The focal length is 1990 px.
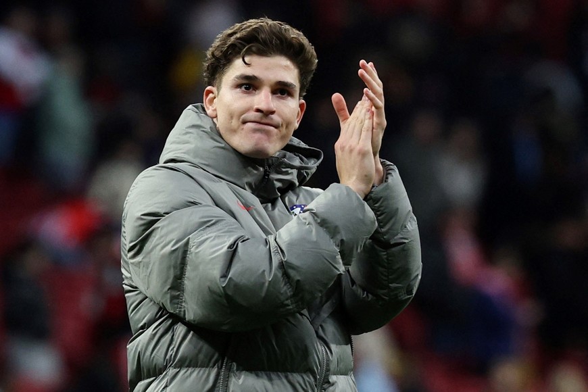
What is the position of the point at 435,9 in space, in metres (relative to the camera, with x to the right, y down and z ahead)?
(1.52, -2.00, 21.37)

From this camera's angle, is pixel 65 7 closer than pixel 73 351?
No

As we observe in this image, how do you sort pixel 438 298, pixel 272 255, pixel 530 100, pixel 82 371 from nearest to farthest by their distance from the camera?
pixel 272 255
pixel 82 371
pixel 438 298
pixel 530 100

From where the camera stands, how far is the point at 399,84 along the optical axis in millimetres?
18187

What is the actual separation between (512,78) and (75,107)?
5.99 metres

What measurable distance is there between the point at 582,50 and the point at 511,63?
1190mm

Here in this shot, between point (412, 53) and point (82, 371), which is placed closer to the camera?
point (82, 371)

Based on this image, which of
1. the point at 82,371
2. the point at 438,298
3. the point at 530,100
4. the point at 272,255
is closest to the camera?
the point at 272,255

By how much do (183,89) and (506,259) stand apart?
10.8 feet

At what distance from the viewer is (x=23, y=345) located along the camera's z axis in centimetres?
1304

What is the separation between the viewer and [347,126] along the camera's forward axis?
555 cm

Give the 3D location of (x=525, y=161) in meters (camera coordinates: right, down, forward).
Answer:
(2.19, -0.33, 18.83)

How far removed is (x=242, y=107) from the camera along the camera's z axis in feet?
18.6

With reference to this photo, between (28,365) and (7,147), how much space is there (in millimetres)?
2529

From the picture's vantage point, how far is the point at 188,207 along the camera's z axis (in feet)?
16.8

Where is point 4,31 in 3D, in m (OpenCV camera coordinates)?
(-2.18, -1.24, 15.02)

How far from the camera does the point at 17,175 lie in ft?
50.2

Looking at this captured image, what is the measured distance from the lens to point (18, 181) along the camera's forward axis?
1530 centimetres

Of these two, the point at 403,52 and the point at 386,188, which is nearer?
the point at 386,188

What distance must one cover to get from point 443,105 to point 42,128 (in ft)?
16.8

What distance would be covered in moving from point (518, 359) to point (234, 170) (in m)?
11.6

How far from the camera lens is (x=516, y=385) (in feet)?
54.2

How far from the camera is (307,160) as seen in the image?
19.8ft
